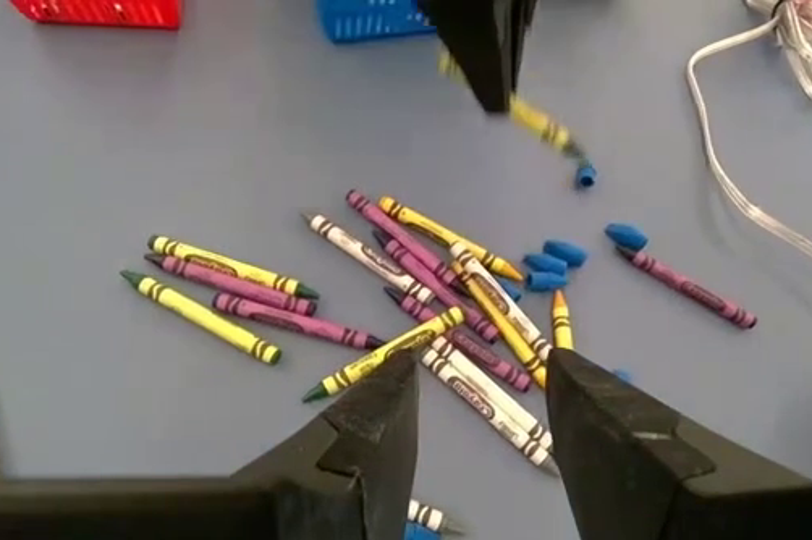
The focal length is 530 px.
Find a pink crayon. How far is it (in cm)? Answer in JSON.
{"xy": [639, 259], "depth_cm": 31.4}
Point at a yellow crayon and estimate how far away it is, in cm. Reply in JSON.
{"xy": [157, 291], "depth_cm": 26.1}
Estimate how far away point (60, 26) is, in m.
0.338
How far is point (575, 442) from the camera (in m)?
0.093
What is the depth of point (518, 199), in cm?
32.8
